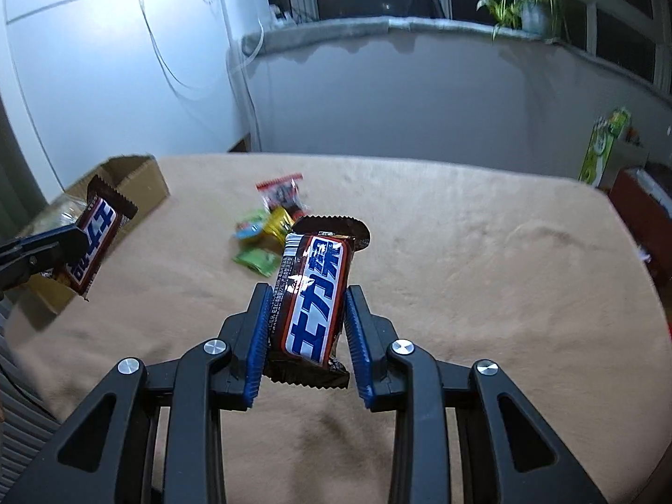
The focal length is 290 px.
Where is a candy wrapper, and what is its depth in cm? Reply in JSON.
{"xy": [306, 317], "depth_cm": 10.0}
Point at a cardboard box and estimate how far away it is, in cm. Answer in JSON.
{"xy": [138, 178], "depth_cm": 33.8}
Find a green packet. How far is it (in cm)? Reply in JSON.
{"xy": [262, 260], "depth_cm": 26.5}
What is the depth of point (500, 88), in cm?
56.2
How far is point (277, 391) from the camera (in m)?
0.168
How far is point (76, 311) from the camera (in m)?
0.236
